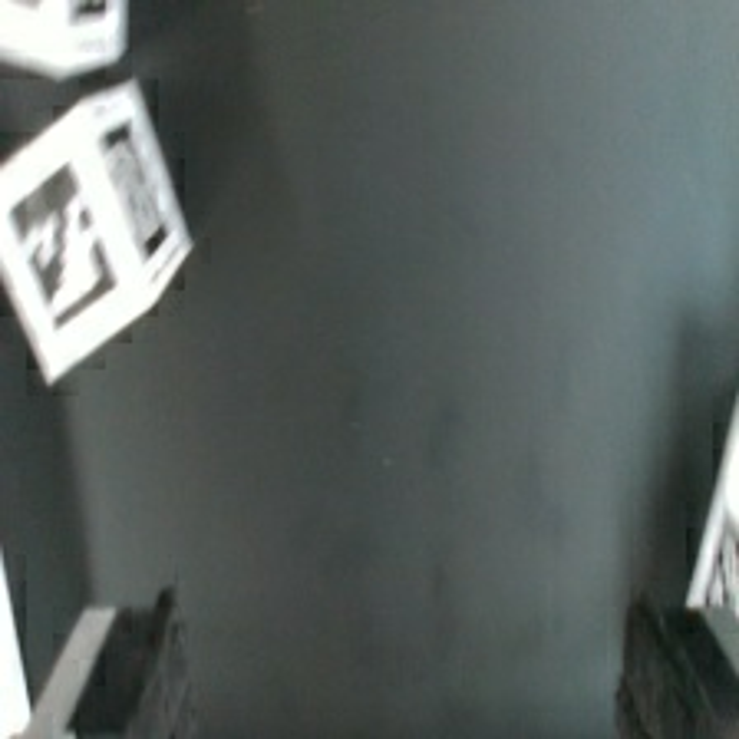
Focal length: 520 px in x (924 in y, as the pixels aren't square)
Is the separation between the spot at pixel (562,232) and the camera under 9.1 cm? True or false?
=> false
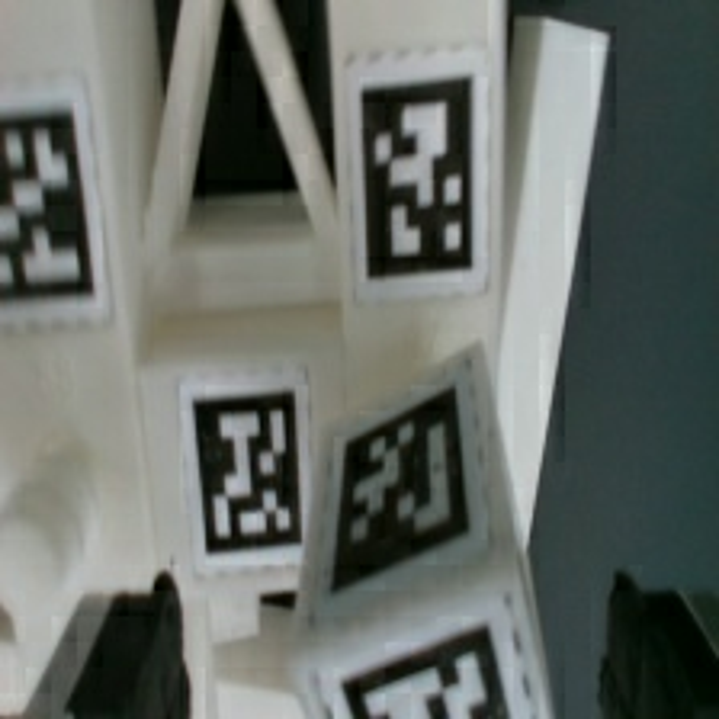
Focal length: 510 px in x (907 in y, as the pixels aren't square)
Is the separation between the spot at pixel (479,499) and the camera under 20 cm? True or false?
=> true
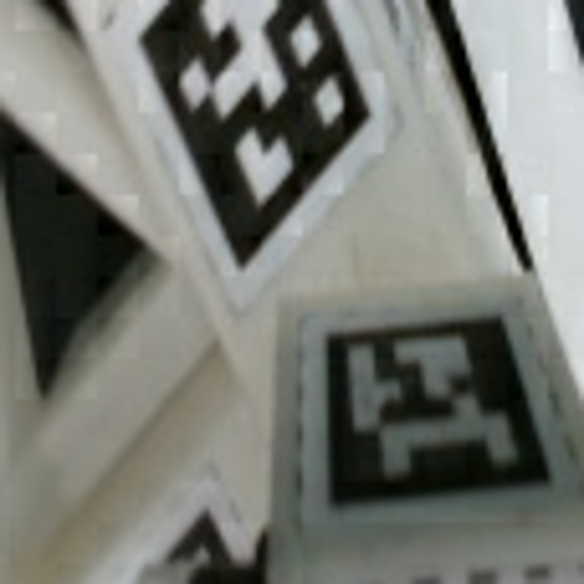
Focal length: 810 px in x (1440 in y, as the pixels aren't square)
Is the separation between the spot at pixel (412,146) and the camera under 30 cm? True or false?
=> true
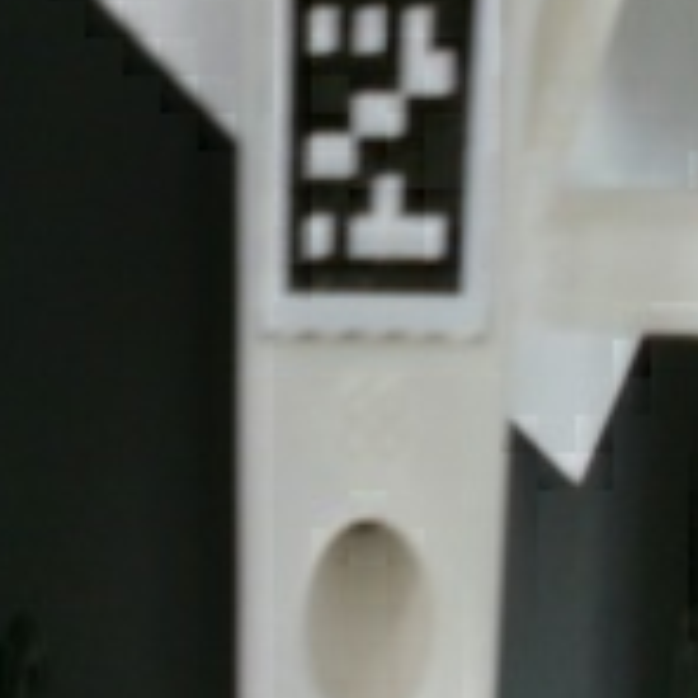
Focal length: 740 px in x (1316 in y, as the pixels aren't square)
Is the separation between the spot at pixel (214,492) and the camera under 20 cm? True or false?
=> true
